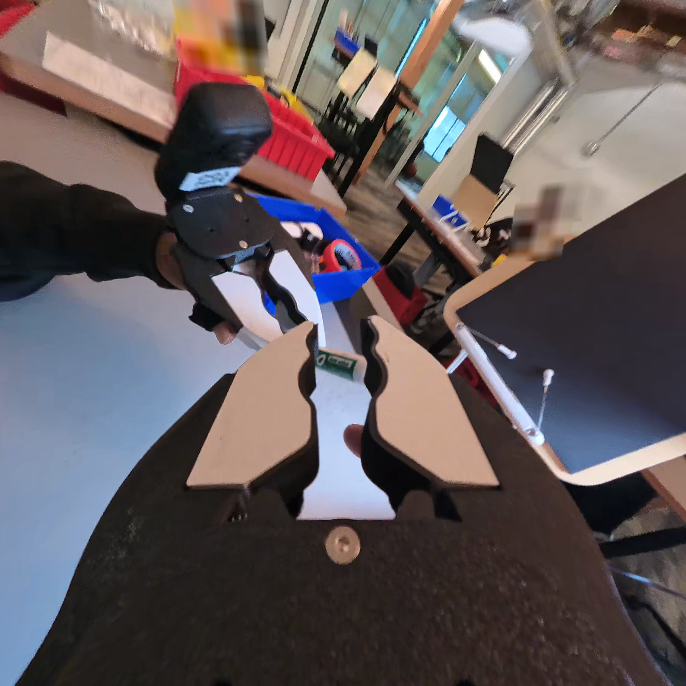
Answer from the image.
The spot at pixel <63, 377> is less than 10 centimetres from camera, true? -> No
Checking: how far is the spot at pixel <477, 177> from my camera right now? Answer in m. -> 1.911 metres
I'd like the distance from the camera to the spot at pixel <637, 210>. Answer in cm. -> 42.3 centimetres
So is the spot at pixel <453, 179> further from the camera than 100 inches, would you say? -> Yes
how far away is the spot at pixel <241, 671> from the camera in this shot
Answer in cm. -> 3.7 centimetres
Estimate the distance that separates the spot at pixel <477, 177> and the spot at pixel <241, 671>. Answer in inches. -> 93.4 inches
